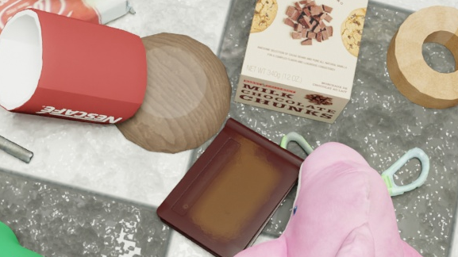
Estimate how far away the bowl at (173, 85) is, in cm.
66.0
